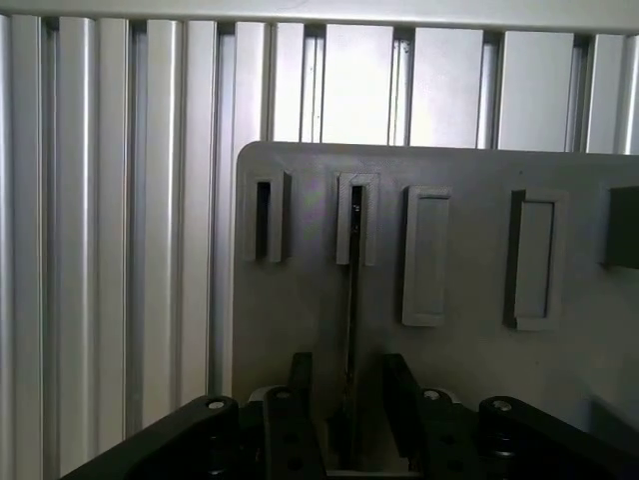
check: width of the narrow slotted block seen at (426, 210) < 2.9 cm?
yes

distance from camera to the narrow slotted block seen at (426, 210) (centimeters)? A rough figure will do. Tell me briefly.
The distance from the camera to the narrow slotted block seen at (426, 210) is 16 cm.

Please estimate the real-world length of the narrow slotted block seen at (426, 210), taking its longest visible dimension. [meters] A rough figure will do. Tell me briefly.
The maximum extent of the narrow slotted block seen at (426, 210) is roughly 0.06 m.

